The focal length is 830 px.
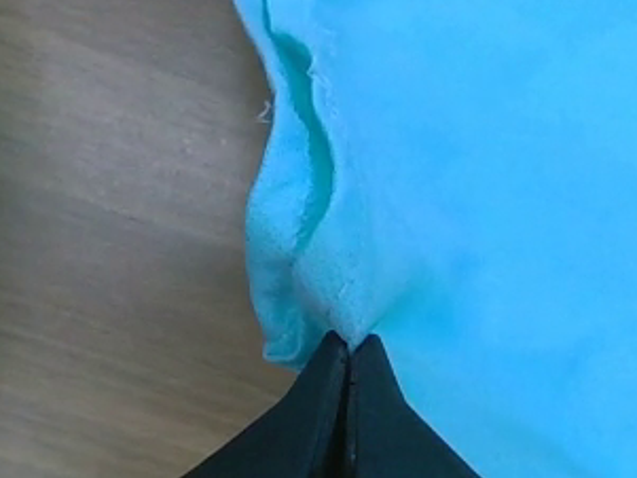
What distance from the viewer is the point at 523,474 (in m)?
0.247

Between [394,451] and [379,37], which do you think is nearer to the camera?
[394,451]

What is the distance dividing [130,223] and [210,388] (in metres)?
0.053

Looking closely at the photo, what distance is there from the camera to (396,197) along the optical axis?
0.245 meters

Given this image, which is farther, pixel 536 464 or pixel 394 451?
pixel 536 464

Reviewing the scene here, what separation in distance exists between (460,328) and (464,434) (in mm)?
31

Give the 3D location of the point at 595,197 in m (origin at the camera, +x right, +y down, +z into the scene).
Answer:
(0.086, -0.013, 0.252)

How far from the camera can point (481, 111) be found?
249 millimetres

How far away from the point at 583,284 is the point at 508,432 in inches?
2.00

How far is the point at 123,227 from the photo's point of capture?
0.788ft

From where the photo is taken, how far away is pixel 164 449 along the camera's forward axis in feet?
0.790

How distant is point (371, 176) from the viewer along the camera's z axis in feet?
0.800

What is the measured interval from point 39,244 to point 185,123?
0.053m

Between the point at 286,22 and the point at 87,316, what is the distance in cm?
10.0

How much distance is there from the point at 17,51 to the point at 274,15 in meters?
0.072

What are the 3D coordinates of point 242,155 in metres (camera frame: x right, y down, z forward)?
(-0.022, -0.024, 0.244)

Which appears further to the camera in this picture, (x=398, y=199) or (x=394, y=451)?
(x=398, y=199)

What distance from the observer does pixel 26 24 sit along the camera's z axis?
0.238 metres

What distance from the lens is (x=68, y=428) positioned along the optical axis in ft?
0.781

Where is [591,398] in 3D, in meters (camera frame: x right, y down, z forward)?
(0.085, 0.050, 0.251)

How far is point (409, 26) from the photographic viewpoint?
24.7cm
